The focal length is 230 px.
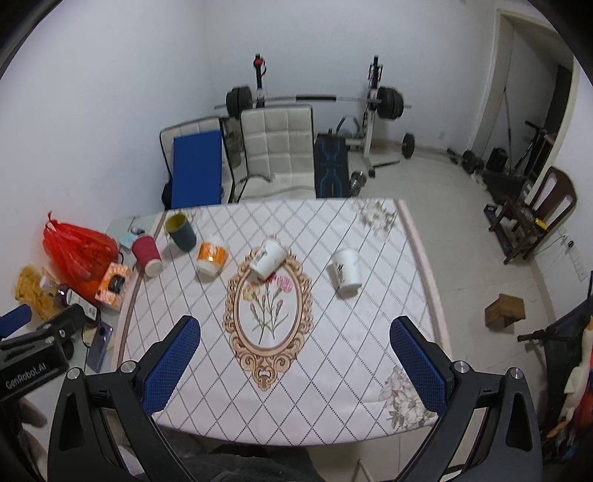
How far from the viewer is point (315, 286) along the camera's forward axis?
1.776 feet

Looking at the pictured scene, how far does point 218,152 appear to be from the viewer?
1.05 meters

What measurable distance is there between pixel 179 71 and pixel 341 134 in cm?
163.2

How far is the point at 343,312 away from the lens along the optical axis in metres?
0.50

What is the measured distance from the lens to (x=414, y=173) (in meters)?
1.97

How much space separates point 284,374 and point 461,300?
1.35 metres

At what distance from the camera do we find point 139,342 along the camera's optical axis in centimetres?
46.0

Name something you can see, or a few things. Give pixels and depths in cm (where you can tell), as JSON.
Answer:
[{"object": "orange-and-white cup", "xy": [211, 257], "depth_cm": 53.3}, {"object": "barbell rack", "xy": [315, 98], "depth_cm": 154.9}, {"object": "red paper cup", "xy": [145, 250], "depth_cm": 54.7}, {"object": "wooden box", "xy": [505, 310]}, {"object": "dark green cup", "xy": [180, 231], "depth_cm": 55.5}]

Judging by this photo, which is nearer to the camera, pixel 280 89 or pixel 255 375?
pixel 255 375

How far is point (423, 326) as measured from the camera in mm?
460

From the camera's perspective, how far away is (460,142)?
79.00 inches

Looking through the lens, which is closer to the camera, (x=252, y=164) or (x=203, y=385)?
(x=203, y=385)

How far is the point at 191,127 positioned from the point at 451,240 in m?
1.92

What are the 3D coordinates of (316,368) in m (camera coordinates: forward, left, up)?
(0.429, -0.045, -0.242)

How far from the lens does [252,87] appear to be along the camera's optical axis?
1665 mm

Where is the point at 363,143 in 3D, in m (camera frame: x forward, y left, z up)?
(2.008, -0.675, 1.071)

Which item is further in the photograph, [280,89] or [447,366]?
[280,89]

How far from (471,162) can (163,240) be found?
290.3 cm
